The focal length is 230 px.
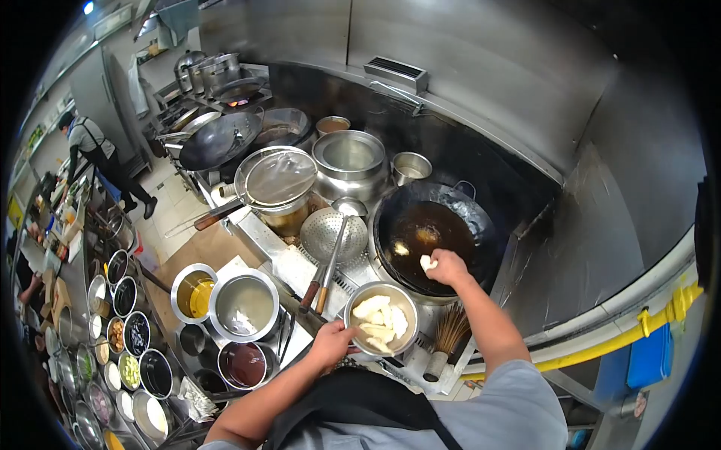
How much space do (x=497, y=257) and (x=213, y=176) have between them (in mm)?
1212

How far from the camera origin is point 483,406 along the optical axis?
0.190 meters

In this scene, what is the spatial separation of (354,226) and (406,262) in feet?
0.823

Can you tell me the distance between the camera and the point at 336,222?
852 millimetres

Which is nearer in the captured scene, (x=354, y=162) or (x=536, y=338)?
(x=536, y=338)

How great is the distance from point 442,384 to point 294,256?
2.047 ft

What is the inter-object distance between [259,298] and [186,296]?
35.7 centimetres

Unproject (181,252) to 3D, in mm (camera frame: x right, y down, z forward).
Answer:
(-1461, 147, 1459)

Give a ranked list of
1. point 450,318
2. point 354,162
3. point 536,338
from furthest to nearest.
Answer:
point 354,162
point 450,318
point 536,338

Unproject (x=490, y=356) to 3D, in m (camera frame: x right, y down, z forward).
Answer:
(0.231, 0.219, 0.322)

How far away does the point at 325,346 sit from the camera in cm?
37.1

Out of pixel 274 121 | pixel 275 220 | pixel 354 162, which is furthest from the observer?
pixel 274 121

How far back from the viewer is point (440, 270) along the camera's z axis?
0.558 metres

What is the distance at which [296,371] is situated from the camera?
1.079 ft

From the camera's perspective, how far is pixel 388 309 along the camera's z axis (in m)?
0.512

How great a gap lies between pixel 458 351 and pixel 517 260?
433 mm

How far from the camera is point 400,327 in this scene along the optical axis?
48.6cm

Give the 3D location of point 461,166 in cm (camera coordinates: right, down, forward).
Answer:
(42.0, -28.3, 87.6)

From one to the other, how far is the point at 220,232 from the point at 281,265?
1096 mm

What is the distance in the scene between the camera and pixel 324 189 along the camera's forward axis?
960 millimetres

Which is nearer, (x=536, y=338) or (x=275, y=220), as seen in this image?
(x=536, y=338)

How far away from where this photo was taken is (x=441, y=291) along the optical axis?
68.2cm

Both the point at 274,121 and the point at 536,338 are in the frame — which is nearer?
the point at 536,338
